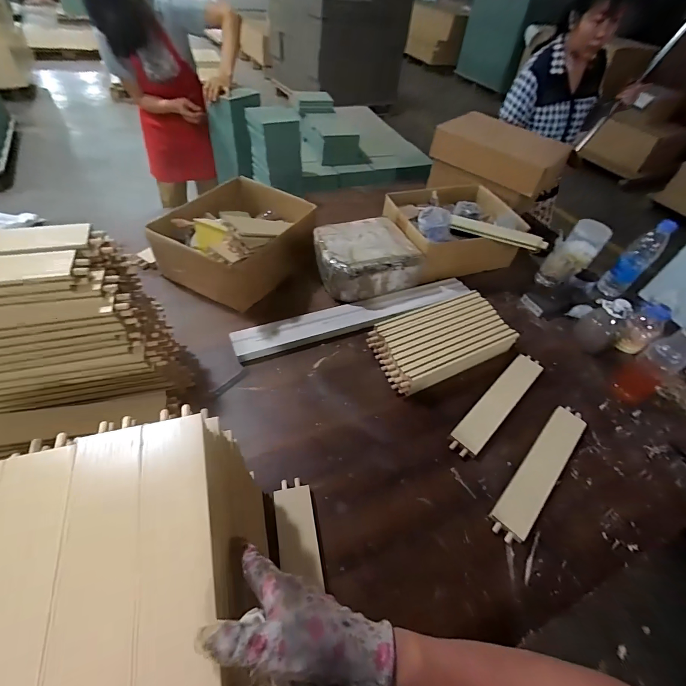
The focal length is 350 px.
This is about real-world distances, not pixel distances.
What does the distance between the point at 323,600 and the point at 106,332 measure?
0.463 metres

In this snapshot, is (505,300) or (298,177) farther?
(298,177)

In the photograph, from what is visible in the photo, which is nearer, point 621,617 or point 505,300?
point 505,300

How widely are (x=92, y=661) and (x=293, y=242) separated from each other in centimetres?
74.8

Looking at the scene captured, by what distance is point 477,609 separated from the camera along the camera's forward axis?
18.05 inches

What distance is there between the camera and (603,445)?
633 millimetres

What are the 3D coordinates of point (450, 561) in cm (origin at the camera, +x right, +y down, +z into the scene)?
(15.9, 32.4, 49.8)

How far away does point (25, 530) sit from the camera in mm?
278

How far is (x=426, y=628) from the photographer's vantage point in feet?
1.455

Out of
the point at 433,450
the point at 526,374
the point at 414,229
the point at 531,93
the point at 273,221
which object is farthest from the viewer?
the point at 531,93

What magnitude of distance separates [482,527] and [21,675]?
528 millimetres

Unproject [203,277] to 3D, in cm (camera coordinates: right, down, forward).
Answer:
(-29.5, -13.6, 75.1)

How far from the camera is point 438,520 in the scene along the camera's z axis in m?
0.534

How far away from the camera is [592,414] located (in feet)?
2.213

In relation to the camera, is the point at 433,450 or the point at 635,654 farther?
the point at 635,654

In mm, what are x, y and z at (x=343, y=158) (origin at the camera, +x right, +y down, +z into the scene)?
(4, -804, 1567)

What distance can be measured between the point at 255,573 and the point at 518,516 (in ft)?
1.416

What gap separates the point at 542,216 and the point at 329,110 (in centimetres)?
111.9

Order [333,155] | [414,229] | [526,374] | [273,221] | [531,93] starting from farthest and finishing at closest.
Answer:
[333,155]
[531,93]
[273,221]
[414,229]
[526,374]

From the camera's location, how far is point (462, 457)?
0.599 m

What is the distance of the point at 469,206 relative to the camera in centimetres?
90.7

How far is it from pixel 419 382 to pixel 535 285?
19.62 inches

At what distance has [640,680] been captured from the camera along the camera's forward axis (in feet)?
3.099
